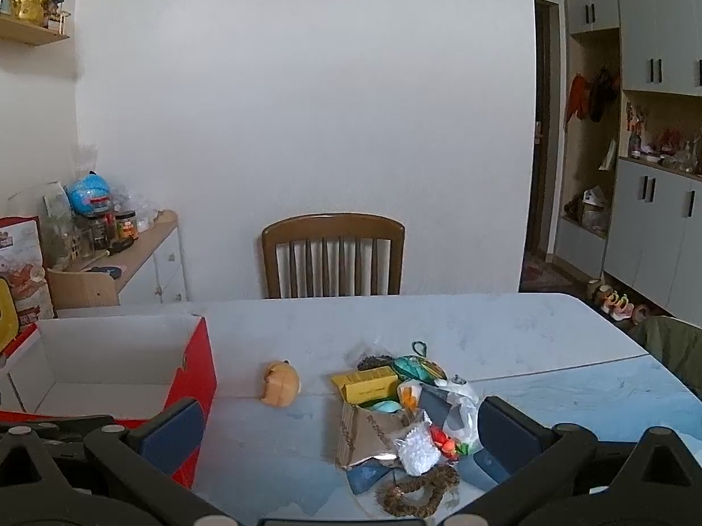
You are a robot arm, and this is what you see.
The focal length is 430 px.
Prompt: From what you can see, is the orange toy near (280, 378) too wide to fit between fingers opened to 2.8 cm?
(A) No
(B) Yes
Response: (B)

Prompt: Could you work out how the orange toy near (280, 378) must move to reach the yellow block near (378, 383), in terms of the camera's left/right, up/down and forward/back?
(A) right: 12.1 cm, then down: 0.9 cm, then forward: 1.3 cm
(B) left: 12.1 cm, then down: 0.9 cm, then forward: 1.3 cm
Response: (A)

